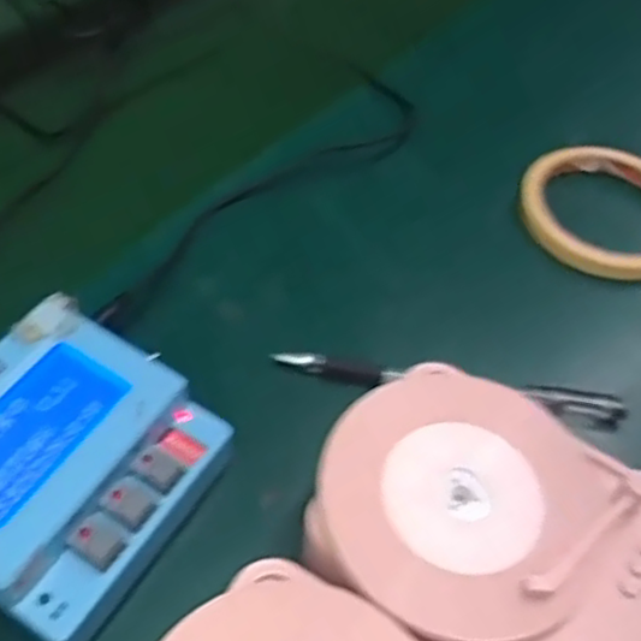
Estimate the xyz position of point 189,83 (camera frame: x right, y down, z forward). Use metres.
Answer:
(-0.088, -0.158, 0.527)

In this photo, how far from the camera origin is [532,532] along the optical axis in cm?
29.3

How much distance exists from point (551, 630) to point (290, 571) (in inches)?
3.50

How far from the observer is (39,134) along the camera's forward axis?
0.485 metres

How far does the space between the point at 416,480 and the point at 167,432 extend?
0.336 feet

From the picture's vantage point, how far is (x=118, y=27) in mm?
554

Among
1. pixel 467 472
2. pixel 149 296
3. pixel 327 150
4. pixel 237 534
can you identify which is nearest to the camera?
pixel 467 472

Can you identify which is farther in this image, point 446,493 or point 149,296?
point 149,296

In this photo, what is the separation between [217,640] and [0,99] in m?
0.367

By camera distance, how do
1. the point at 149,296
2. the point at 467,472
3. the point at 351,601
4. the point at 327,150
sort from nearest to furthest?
1. the point at 351,601
2. the point at 467,472
3. the point at 149,296
4. the point at 327,150

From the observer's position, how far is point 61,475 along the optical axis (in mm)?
295

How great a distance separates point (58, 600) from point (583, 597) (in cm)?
18.2

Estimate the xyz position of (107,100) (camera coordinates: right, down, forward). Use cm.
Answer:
(-13.6, -14.0, 50.0)

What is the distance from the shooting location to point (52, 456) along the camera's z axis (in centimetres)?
30.1

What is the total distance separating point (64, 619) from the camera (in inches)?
11.07

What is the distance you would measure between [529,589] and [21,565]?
17.1 centimetres

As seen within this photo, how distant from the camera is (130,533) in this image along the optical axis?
0.299 metres

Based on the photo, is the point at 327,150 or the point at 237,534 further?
the point at 327,150

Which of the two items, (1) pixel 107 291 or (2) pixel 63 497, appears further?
(1) pixel 107 291

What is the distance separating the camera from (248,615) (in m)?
0.270

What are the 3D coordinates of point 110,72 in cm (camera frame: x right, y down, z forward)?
(-13.8, -16.2, 51.2)

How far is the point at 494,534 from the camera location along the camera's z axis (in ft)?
0.960

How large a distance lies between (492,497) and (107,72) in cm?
36.9
